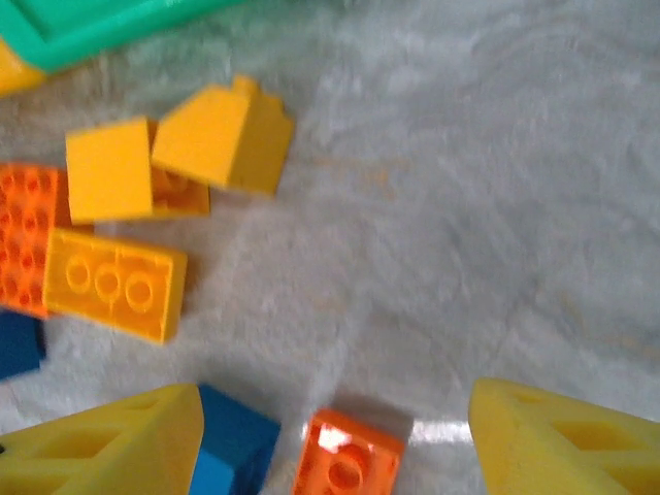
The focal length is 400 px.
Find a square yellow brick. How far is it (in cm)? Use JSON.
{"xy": [116, 185], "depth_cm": 13.7}
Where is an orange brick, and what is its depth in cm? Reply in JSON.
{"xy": [352, 458], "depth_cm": 12.9}
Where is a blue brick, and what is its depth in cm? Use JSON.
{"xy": [239, 438], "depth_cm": 13.9}
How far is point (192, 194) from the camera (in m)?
0.153
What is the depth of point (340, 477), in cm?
13.4
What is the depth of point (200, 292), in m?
0.164
